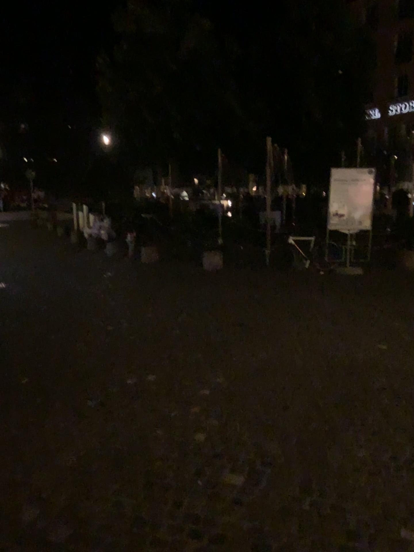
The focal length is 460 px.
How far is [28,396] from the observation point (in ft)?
13.3

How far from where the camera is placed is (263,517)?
2.41 metres

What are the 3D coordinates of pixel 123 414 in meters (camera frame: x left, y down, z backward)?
(0.66, 1.15, -3.68)

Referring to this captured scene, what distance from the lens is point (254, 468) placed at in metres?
2.87

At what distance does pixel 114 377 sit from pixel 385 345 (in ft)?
9.21

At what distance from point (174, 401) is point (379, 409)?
164cm

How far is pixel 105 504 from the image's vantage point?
2541 mm

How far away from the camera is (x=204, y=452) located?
3057 mm

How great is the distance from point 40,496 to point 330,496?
1.64 metres

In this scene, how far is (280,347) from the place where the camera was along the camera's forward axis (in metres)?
4.97

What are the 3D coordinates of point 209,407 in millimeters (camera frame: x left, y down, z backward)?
(-25, 1113, -3738)

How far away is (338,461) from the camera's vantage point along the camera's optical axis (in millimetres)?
2922

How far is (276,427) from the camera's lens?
337 cm

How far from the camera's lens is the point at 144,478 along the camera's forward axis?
2.79 meters

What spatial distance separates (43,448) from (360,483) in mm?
2086

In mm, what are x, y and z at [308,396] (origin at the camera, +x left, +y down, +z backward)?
(-852, 1057, -3852)
